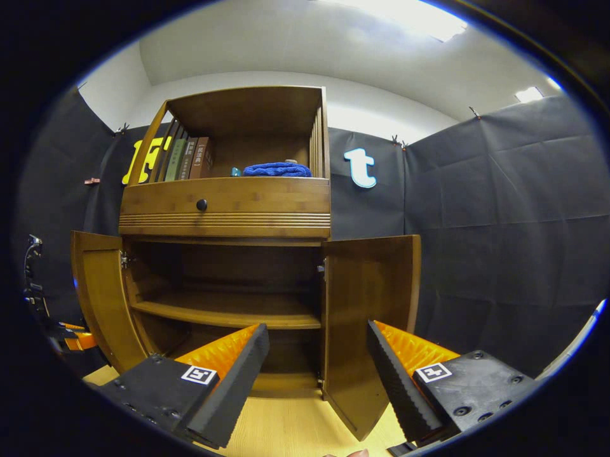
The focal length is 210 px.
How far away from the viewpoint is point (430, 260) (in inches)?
37.43

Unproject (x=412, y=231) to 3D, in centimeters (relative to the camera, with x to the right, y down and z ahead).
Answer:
(65.7, 1.7, 113.0)

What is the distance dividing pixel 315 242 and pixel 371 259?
0.220 metres

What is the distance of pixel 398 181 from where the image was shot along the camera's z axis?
1233mm

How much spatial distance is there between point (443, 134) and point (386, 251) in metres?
1.230

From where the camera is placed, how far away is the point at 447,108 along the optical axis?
163.3 cm

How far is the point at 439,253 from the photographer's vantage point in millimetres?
900

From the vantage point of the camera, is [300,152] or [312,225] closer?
[312,225]

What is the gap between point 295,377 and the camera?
0.524 metres

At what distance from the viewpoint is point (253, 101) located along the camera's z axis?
0.607 m

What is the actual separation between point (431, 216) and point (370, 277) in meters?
0.983

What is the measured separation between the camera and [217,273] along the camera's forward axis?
2.715ft

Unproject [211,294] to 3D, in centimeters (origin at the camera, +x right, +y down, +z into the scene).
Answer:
(-37.1, 29.1, 70.0)

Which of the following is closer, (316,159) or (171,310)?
(171,310)

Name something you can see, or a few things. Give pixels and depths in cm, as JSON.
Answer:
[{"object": "blue cloth", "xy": [277, 169], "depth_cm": 54.3}]

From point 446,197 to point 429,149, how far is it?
0.414 meters

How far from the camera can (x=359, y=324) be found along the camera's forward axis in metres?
0.271

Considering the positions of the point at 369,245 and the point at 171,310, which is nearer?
the point at 369,245
